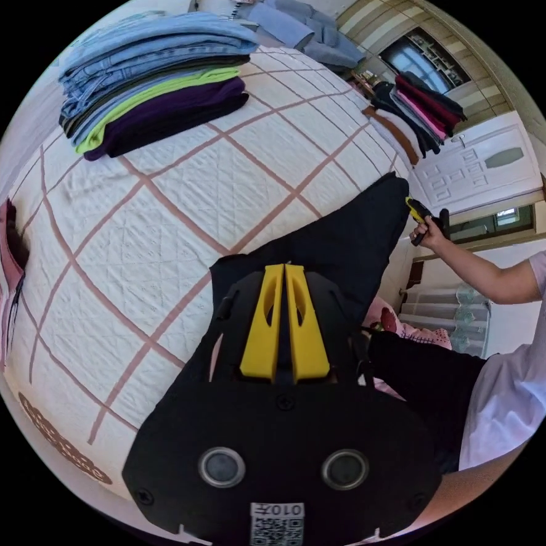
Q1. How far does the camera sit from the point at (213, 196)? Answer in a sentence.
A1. The range from the camera to the point at (213, 196) is 10.0 in.

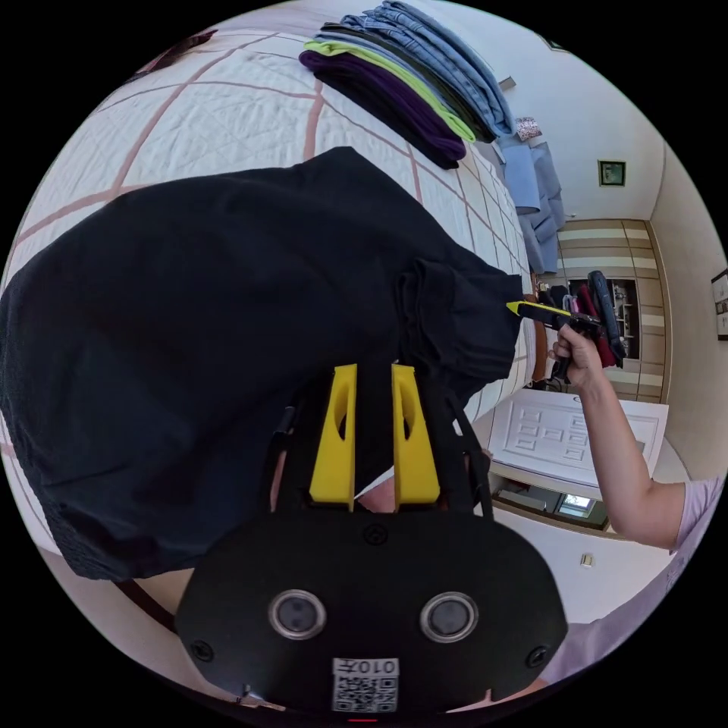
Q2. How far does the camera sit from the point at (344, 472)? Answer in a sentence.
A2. The range from the camera to the point at (344, 472) is 2.7 in.

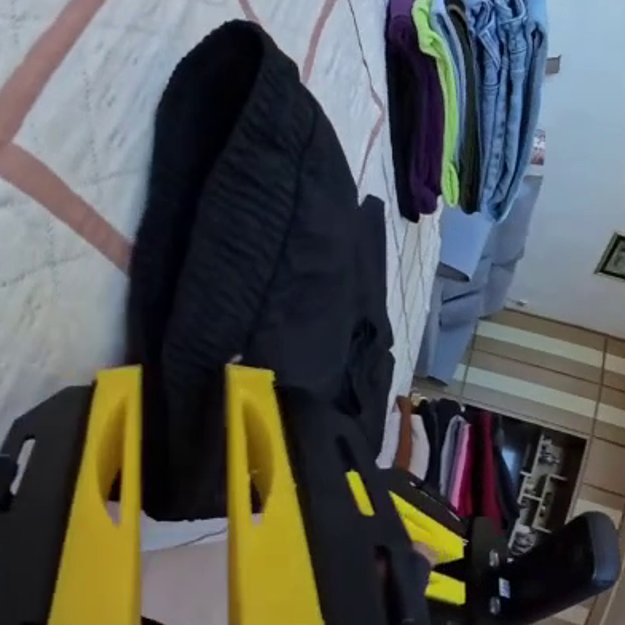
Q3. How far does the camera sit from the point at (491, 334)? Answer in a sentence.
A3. The range from the camera to the point at (491, 334) is 173.9 in.

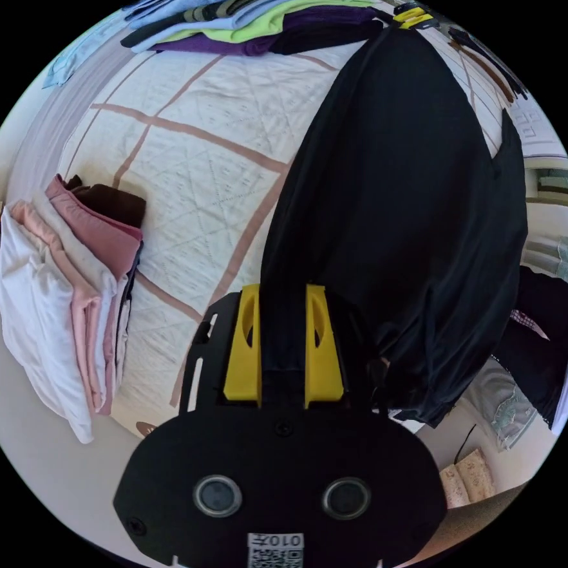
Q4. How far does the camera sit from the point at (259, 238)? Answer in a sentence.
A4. The range from the camera to the point at (259, 238) is 6.4 in.

